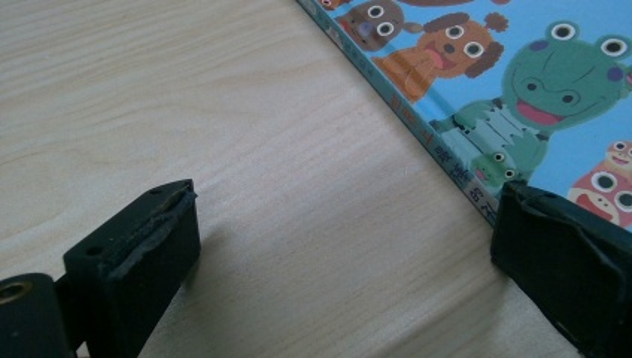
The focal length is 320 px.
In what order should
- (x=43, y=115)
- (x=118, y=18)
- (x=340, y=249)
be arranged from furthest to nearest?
(x=118, y=18), (x=43, y=115), (x=340, y=249)

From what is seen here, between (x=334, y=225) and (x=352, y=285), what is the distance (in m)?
0.019

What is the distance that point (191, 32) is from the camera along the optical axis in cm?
14.3

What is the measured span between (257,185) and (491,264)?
0.254 ft

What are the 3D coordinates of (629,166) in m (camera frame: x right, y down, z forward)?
(0.091, -0.004, 0.093)

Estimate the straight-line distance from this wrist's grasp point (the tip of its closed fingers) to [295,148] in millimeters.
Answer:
25

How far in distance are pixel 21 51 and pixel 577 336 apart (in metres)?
0.211

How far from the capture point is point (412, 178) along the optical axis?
0.362 ft

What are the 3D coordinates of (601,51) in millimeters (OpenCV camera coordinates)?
(112, -50, 126)

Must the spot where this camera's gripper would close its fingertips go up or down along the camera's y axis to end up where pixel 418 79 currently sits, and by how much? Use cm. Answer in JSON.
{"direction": "up", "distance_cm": 4.6}

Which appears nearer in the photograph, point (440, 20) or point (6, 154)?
point (6, 154)

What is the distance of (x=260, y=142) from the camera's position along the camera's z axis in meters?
0.117

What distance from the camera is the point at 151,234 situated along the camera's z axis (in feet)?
0.231

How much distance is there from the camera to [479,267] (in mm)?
97

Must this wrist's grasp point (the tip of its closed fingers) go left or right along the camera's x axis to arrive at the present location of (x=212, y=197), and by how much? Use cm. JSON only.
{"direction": "left", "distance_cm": 4.4}

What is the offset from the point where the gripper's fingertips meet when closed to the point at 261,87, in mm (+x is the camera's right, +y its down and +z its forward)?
(-31, -44, 15)

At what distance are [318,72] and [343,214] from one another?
0.062 m

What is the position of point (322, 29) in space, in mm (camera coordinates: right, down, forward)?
(3, -67, 143)

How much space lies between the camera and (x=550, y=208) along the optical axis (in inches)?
2.71

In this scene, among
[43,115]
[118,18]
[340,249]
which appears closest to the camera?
[340,249]

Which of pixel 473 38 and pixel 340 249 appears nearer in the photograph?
pixel 340 249

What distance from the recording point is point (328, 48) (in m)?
0.138

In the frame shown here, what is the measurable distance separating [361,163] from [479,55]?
0.220 feet

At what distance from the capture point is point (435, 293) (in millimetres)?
94

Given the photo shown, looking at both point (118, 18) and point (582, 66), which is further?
point (118, 18)

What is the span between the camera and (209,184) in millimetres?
109

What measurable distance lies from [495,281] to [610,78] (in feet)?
0.306
